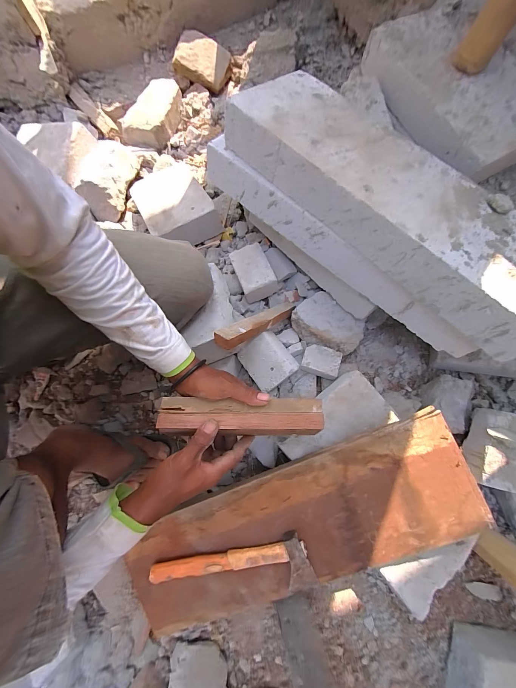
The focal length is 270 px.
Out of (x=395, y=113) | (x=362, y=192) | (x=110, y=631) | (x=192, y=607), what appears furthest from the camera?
(x=395, y=113)

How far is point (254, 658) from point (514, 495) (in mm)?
574

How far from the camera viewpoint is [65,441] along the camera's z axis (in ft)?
1.65

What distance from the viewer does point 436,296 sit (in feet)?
1.32

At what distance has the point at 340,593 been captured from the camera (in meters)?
0.50

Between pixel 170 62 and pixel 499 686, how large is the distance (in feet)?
5.38

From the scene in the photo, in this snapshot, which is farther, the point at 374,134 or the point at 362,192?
the point at 374,134

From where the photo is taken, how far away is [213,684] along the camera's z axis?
0.46 m

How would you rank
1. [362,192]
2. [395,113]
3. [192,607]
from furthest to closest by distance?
[395,113]
[192,607]
[362,192]

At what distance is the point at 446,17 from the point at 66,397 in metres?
1.20

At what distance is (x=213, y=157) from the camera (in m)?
0.53

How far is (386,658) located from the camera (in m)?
0.47

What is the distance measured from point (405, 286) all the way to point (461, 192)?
18.4cm

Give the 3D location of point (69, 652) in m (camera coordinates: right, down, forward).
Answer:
(-0.323, 0.528, 0.457)

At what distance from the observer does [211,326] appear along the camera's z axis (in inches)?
19.44

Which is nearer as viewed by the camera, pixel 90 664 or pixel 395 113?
pixel 90 664

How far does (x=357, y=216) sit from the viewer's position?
1.356 ft

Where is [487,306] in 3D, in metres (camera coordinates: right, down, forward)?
(0.310, -0.051, 0.362)

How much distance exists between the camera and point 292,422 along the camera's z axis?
1.207ft

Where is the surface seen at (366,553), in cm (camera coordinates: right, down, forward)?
(16.7, 32.2, 41.2)

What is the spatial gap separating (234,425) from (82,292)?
0.817 ft

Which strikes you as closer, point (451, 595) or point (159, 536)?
point (159, 536)

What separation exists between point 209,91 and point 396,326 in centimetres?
94.1
